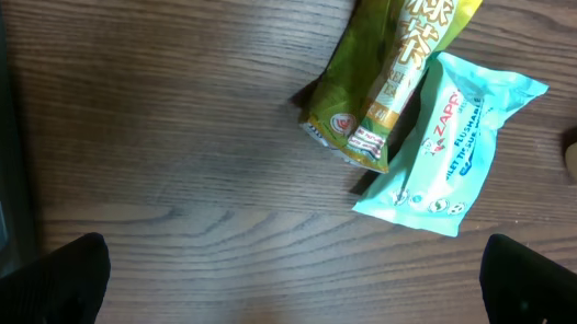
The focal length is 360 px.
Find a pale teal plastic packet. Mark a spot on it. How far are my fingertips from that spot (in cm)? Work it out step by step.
Where the fingertips would meet: at (285, 254), depth: about 9.5 cm
Pale teal plastic packet: at (420, 197), depth: about 23.2 cm
Forward = object depth - fingertip depth = 23.2 - 9.5 = 13.7 cm
Right of the fingertips: about 8.7 cm
Down from the fingertips: about 1.2 cm
Straight-line distance = sqrt(forward^2 + right^2 + down^2) = sqrt(13.7^2 + 8.7^2 + 1.2^2) = 16.3 cm
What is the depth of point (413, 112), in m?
0.242
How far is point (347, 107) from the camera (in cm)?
18.9
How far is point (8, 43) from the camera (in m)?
0.208
